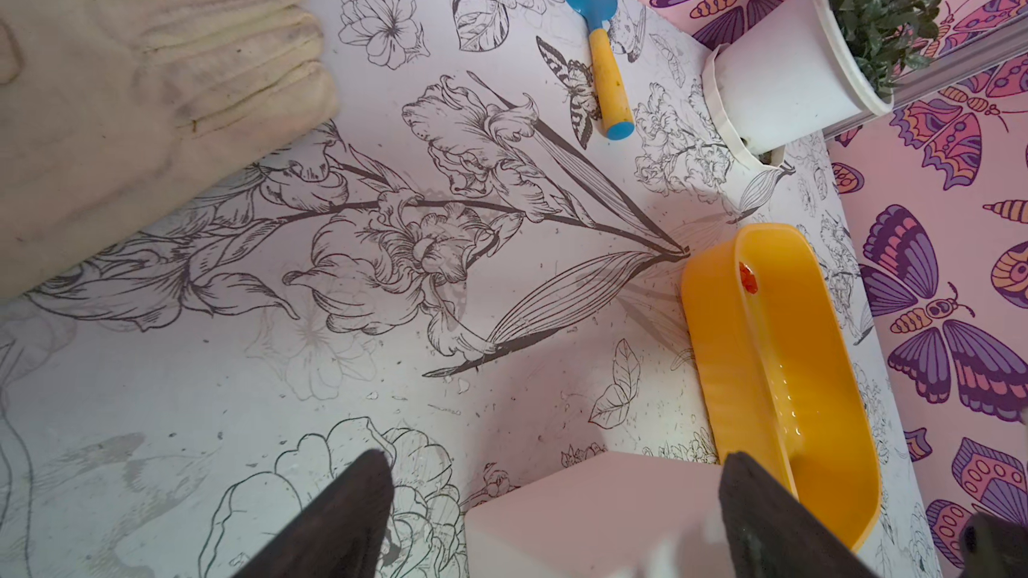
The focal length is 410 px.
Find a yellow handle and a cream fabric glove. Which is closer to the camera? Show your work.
Yellow handle: pixel (608, 80), depth ≈ 35.8 cm
Cream fabric glove: pixel (162, 73), depth ≈ 17.8 cm
Comparison: 17.8 < 35.8
Closer: cream fabric glove
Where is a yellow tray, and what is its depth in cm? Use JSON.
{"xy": [765, 316], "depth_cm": 44.0}
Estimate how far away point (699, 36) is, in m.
0.567
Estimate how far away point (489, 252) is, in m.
0.262
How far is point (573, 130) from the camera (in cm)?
34.1
